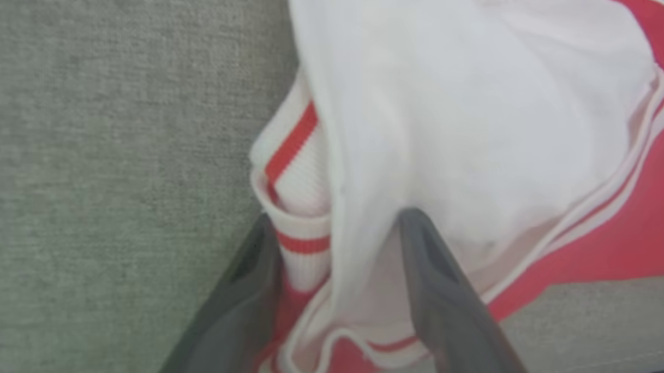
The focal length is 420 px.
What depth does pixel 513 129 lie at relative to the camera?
0.366 feet

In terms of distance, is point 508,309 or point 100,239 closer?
point 100,239

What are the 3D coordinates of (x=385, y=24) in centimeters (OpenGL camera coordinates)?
(1.4, 4.2, -10.7)

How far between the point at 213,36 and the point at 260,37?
0.012m

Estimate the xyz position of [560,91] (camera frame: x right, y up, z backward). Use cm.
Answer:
(6.4, 2.7, -11.3)

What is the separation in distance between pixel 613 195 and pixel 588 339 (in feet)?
0.227

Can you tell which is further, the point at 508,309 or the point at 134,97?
the point at 508,309

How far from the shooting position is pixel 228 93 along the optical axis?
0.112 metres

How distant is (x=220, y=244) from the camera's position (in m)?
0.115

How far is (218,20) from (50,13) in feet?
0.126

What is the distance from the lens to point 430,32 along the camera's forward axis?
0.108 meters

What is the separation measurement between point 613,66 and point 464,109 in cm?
5.4

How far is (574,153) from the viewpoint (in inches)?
4.49

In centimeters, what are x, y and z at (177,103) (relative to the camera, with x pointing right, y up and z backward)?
(-3.9, 2.1, -10.9)

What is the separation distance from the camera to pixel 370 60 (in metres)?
0.106

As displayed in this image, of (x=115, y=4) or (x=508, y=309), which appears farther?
(x=508, y=309)

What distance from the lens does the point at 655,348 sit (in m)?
0.174

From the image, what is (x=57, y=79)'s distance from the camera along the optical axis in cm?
10.2

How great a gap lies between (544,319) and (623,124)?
7.6 centimetres

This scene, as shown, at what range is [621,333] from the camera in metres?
0.166

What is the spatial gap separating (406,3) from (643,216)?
0.401 ft
